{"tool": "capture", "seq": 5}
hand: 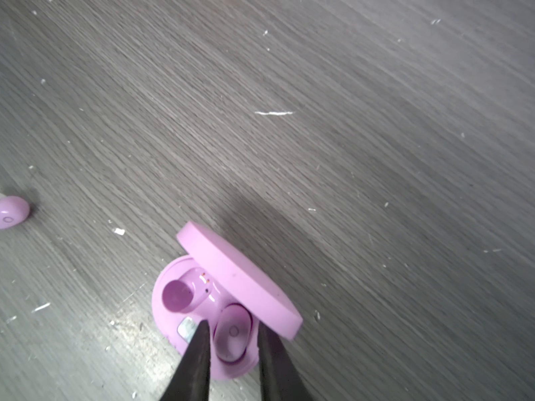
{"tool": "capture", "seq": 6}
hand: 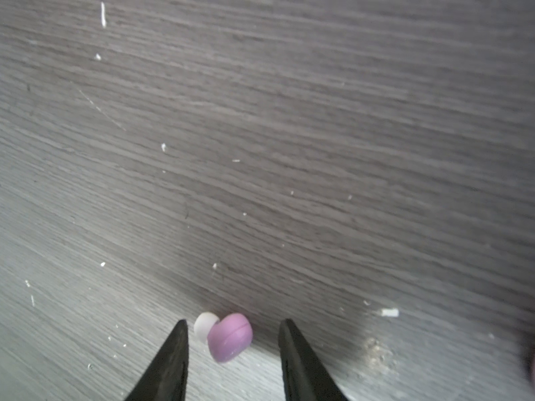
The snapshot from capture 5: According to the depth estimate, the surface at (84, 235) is 12 centimetres from the camera.
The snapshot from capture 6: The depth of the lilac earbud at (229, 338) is 9 centimetres.
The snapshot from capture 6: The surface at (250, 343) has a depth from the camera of 10 centimetres.
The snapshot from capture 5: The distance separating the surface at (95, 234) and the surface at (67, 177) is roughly 4 centimetres.
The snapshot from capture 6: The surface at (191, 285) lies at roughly 11 centimetres from the camera.
